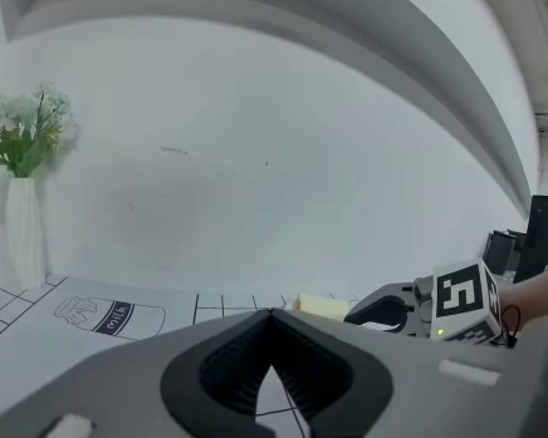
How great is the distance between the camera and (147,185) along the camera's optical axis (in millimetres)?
309

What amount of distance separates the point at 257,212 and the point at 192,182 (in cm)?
13.6

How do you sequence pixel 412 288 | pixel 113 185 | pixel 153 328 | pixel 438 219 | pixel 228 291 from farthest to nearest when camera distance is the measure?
pixel 438 219
pixel 228 291
pixel 113 185
pixel 153 328
pixel 412 288

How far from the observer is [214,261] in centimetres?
36.9

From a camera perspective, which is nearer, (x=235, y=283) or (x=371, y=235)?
(x=235, y=283)

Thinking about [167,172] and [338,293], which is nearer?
[167,172]

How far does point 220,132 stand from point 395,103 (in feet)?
1.56

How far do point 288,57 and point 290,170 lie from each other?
250 millimetres

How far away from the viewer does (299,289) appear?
440mm

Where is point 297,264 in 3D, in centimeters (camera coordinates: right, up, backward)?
(5.3, -10.4, -42.4)

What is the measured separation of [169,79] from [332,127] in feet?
1.14

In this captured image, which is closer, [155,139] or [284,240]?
[155,139]

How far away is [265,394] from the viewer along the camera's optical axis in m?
0.18

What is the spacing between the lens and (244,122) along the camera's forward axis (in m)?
0.34

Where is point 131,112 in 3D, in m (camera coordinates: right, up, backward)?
(-0.262, 0.197, -0.274)

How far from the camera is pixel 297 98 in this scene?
1.165 feet

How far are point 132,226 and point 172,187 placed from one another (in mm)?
110

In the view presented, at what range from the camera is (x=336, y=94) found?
37.6 cm

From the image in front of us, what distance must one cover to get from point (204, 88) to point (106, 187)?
262mm

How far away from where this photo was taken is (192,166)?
0.33 m

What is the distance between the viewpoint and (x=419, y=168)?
49.4 centimetres

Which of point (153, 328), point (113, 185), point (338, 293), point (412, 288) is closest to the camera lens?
point (412, 288)

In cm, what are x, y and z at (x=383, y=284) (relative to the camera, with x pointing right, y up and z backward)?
(35.0, -20.8, -53.7)
